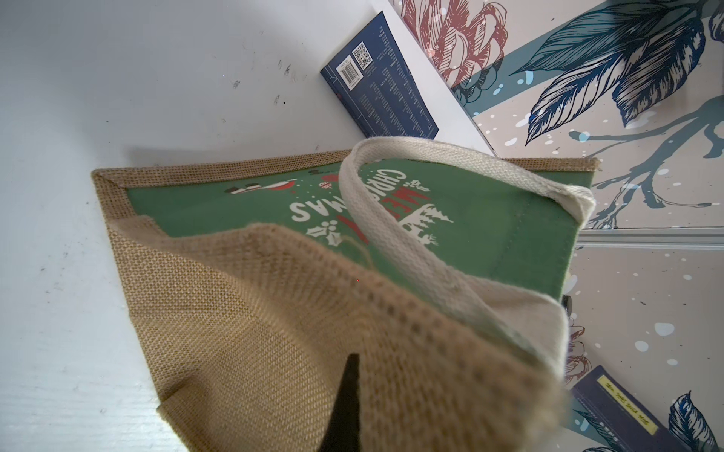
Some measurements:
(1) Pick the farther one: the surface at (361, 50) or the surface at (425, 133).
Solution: surface at (425, 133)
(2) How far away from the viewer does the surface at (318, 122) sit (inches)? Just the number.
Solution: 12.0
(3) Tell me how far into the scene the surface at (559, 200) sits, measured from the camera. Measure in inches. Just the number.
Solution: 6.6
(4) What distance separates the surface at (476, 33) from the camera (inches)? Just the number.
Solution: 16.9
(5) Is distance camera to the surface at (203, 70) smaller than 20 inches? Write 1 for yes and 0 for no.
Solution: 1
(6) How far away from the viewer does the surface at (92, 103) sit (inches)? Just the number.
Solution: 7.4
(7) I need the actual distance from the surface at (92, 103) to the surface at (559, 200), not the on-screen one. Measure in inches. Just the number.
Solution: 13.3
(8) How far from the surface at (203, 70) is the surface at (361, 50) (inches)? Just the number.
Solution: 7.8
